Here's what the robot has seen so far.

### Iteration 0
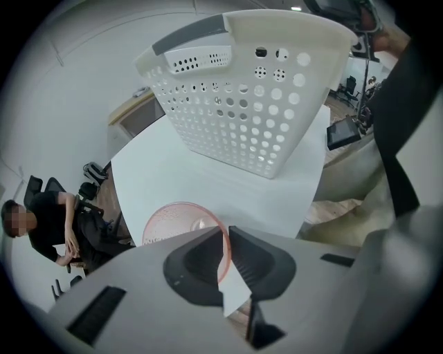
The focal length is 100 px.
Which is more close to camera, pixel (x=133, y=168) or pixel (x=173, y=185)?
Pixel (x=173, y=185).

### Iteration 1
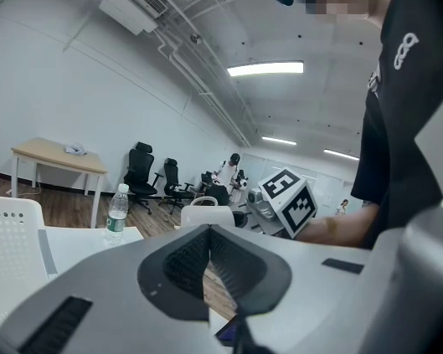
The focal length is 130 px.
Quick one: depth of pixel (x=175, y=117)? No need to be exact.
254cm.
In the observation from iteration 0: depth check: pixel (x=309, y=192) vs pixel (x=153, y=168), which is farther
Pixel (x=153, y=168).
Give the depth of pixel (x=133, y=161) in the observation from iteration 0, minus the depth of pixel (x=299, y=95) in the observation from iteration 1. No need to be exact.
-236cm.
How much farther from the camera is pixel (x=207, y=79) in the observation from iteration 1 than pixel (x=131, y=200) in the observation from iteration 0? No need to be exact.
245cm.
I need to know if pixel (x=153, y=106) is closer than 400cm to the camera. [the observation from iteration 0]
Yes.
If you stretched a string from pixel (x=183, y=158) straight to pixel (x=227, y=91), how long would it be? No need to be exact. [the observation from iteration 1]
231cm.
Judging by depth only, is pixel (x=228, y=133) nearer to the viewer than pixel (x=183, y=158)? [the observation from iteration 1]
No.
